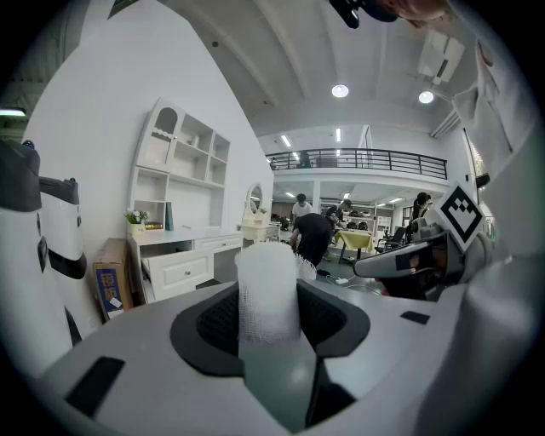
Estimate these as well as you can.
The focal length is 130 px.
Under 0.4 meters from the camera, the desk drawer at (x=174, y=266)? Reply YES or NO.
NO
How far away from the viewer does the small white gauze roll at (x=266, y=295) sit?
approximately 0.08 meters
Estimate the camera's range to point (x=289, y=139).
approximately 5.34 meters
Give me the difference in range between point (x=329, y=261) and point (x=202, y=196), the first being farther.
approximately 1.44 meters
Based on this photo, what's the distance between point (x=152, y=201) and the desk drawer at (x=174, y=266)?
approximately 0.68 meters
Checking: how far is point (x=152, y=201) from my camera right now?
approximately 0.82 meters
